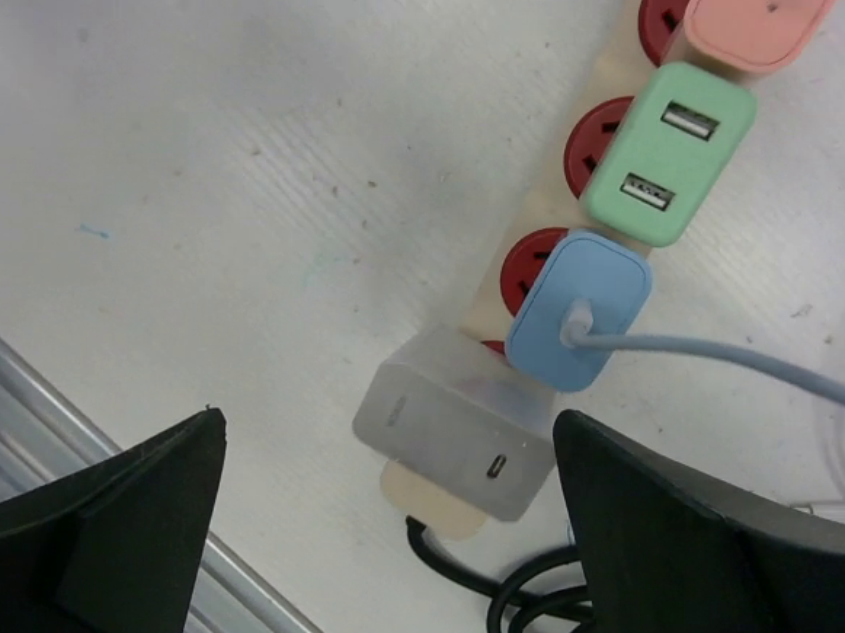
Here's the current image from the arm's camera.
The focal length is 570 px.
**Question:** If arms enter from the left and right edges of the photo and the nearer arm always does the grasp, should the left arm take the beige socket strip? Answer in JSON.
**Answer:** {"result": "no"}

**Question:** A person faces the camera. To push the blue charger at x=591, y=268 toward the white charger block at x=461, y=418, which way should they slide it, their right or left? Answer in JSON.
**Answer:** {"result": "right"}

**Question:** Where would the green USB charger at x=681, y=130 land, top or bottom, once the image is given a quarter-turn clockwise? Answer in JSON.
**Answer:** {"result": "bottom"}

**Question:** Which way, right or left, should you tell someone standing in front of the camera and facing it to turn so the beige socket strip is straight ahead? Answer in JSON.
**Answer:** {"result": "left"}

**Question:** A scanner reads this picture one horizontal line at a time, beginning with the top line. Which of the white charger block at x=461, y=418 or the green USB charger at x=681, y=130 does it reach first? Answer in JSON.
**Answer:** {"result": "the green USB charger"}

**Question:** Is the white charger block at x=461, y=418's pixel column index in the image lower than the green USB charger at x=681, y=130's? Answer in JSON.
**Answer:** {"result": "yes"}

